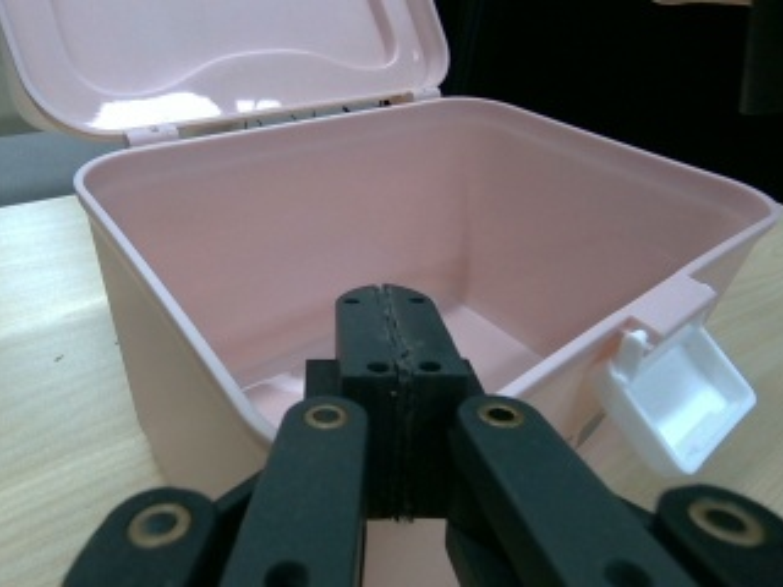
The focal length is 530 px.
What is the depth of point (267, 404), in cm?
26.4
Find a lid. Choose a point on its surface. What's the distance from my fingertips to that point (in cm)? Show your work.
Where the fingertips would meet: at (382, 329), depth ≈ 11.4 cm
Lid: at (126, 64), depth ≈ 22.7 cm
Forward = object depth - fingertip depth = 22.7 - 11.4 = 11.3 cm
Right of the fingertips ≈ -10.0 cm
Down from the fingertips ≈ -10.6 cm
Total distance = sqrt(forward^2 + right^2 + down^2) = sqrt(11.3^2 + (-10.0)^2 + (-10.6)^2) = 18.4 cm
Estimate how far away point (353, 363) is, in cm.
8.5
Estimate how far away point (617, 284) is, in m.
0.250
